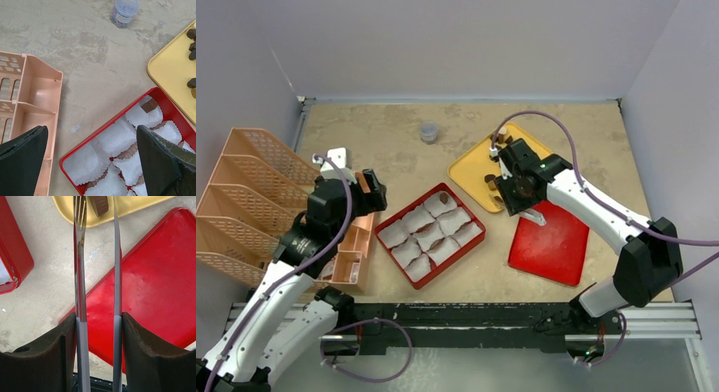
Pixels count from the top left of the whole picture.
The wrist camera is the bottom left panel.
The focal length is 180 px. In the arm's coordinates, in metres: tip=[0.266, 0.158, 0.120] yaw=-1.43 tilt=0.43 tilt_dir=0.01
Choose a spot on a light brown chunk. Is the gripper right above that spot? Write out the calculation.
Light brown chunk: at (100, 204)
Where the gripper would land: (95, 272)
Error right in the picture ≈ 0.006 m
Error up in the picture ≈ 0.084 m
Picture right, in the arm's axes = (cos(yaw), sin(yaw)) = (cos(-1.43), sin(-1.43)) = (0.140, -0.990)
Picture up, in the arm's axes = (-sin(yaw), cos(yaw)) = (0.990, 0.140)
Move = error right × picture right + error up × picture up = 0.006 × (0.140, -0.990) + 0.084 × (0.990, 0.140) = (0.084, 0.006) m
Goal = tip + move = (0.266, 0.158) + (0.084, 0.006) = (0.350, 0.164) m
Distance to move = √(0.084² + 0.006²) = 0.084 m
Lined up (within 0.02 m)? 0.084 ≥ 0.02, so no
